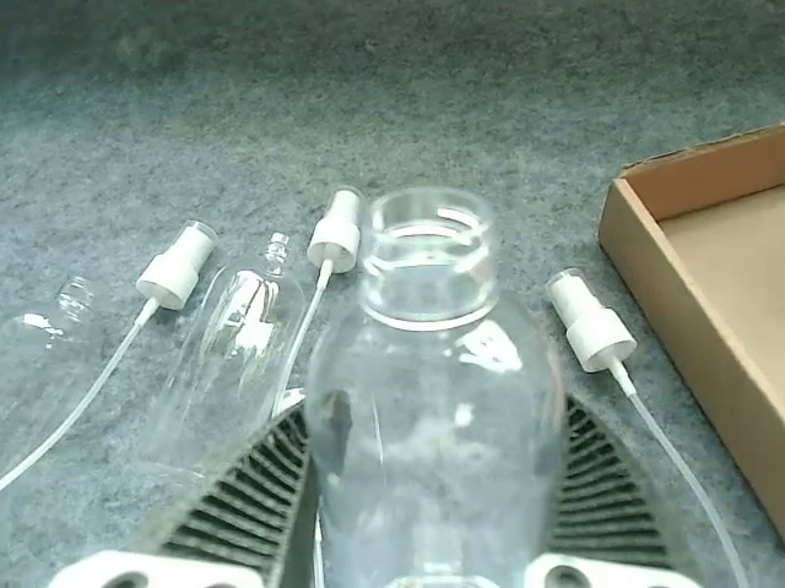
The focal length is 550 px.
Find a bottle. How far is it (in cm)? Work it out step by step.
Location: (222, 388)
Edges: (179, 478), (286, 254)
Span in the image = √((286 - 179)² + (478 - 254)²) = 248 px
Physical span ≈ 11.2 cm
Distance from the camera = focal length · physical span / span in the image = 550 · 11.2 / 248 = 24.8 cm
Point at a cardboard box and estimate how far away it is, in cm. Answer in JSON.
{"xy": [693, 217], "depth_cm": 26.5}
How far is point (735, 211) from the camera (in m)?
0.265
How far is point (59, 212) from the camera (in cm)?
30.5
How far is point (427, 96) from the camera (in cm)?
33.0
